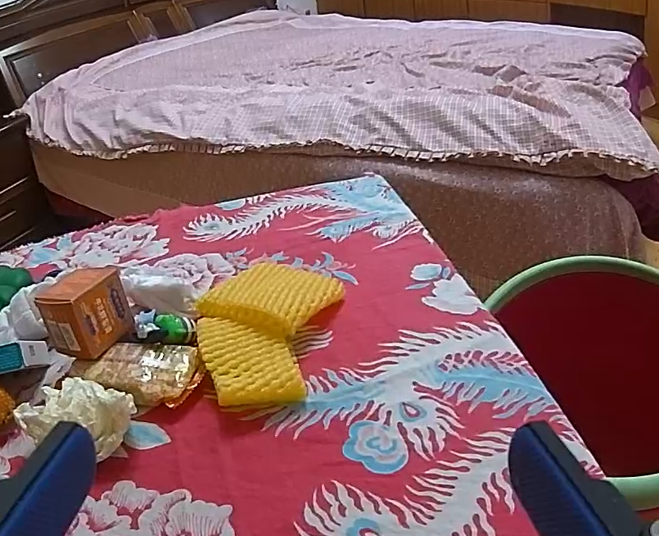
In the comparison between point x=51, y=63 and point x=350, y=412, the closer to the camera is point x=350, y=412.
In the comparison between point x=223, y=178 and point x=598, y=242, the closer to the camera is point x=598, y=242.
In the comparison between point x=264, y=462 and point x=639, y=14, the closer to the camera is point x=264, y=462.
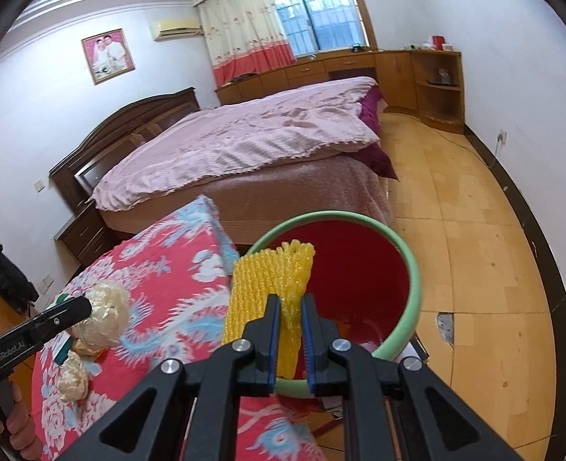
In the comparison between point x=129, y=93 and point x=248, y=304, the closer to the camera is point x=248, y=304.
In the comparison between point x=219, y=297 and point x=422, y=75, the closer to the camera is point x=219, y=297.
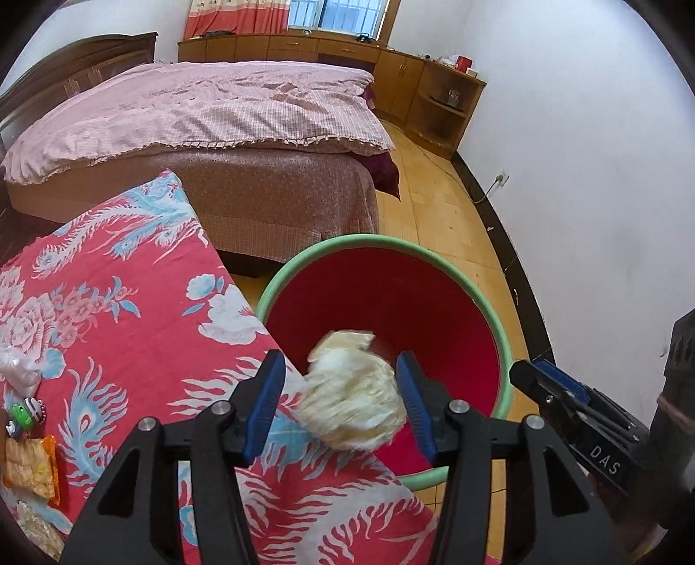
In the comparison between point x=334, y=286 and point x=224, y=285, the closer to the camera is point x=224, y=285.
In the comparison between point x=475, y=369 and point x=296, y=153, the closer to the camera is point x=475, y=369.
